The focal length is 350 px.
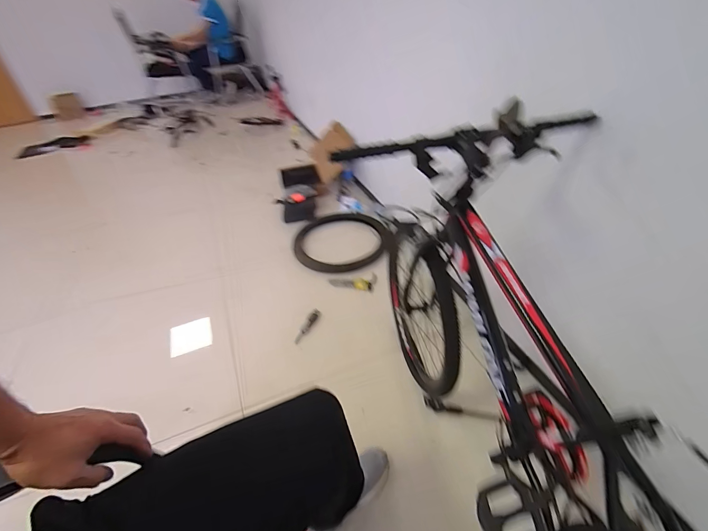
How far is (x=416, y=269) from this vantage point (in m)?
0.93

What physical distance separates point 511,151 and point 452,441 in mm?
770

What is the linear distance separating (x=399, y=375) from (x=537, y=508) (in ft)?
2.13

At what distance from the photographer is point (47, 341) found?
4.543 ft

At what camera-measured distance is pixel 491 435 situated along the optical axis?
0.95 metres

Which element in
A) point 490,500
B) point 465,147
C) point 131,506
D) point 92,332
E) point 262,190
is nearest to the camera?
point 131,506

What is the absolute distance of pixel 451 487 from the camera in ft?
2.82

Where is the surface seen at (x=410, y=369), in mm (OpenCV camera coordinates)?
(188, 348, 1159)

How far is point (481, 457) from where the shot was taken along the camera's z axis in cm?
90.9

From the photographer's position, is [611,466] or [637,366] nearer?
[611,466]

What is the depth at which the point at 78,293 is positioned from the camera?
150.0 cm

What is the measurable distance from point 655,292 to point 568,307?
0.591 ft

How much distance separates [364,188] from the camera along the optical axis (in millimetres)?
2063

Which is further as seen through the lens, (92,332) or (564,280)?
(92,332)

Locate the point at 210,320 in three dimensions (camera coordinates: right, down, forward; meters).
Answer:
(-0.656, 0.249, 1.586)

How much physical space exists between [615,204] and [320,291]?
3.592 ft

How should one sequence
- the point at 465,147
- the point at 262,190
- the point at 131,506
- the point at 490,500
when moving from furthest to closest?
the point at 262,190 > the point at 465,147 > the point at 490,500 > the point at 131,506

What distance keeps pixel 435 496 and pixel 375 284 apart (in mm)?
803

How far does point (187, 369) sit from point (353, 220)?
40.60 inches

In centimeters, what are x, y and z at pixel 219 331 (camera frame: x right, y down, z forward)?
(-60.4, 29.8, 156.3)

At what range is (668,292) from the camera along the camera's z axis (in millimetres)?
804

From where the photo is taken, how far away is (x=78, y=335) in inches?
55.91

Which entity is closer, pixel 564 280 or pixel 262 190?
pixel 564 280
